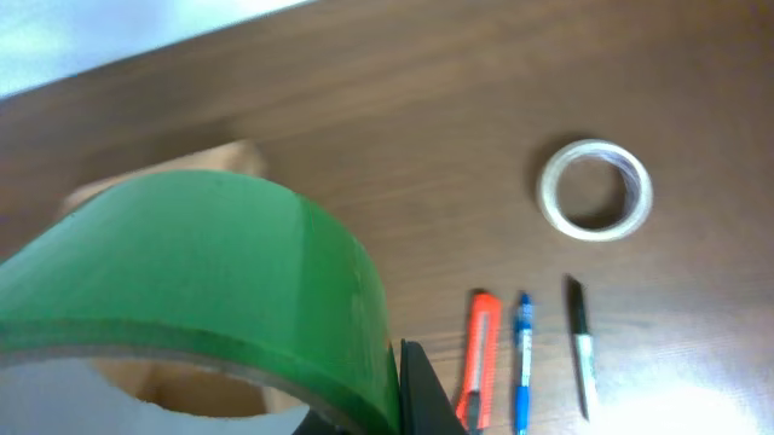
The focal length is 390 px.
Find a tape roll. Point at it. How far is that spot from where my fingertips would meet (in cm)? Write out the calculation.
Where the fingertips would meet: pixel (382, 360), depth ≈ 9.5 cm
Tape roll: pixel (593, 149), depth ≈ 37.1 cm
Ahead = object depth - fingertip depth = 37.1 - 9.5 = 27.6 cm
Right of the fingertips ≈ 19.9 cm
Down from the fingertips ≈ -9.8 cm
Distance = √(ahead² + right² + down²) = √(27.6² + 19.9² + (-9.8)²) = 35.4 cm
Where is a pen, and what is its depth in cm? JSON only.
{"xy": [523, 325], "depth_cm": 38.4}
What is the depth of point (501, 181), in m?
0.401
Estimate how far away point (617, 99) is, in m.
0.389
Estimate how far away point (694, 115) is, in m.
0.376
